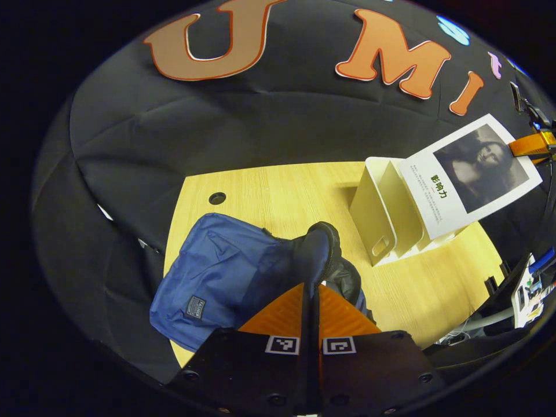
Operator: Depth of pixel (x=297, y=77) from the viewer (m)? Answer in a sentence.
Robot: From the viewpoint of this photo, pixel (x=297, y=77) is 0.360 m away.
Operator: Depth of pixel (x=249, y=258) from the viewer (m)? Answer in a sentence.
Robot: From where the picture was taken, pixel (x=249, y=258) is about 0.354 m away.
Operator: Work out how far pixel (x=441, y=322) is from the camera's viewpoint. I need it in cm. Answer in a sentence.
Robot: Along the camera's viewing axis, pixel (x=441, y=322) is 26.1 cm out.
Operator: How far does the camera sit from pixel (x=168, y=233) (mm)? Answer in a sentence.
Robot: Relative to the camera, pixel (x=168, y=233) sits at a depth of 777 mm.
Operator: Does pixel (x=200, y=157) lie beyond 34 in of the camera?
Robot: no
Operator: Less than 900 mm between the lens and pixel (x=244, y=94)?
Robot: yes
